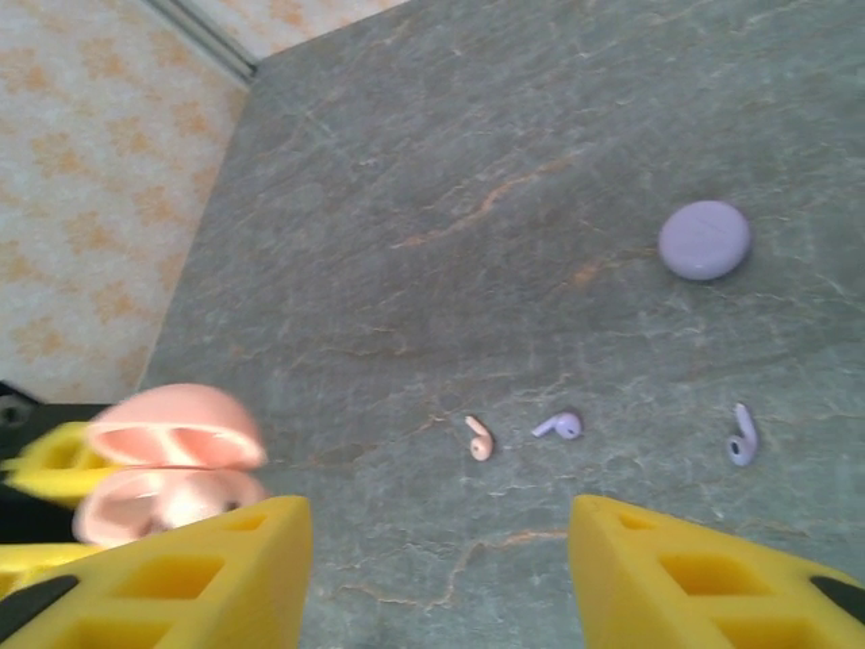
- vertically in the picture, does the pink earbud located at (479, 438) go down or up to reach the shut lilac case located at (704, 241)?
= up
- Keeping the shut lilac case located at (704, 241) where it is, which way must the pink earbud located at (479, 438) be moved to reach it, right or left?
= right
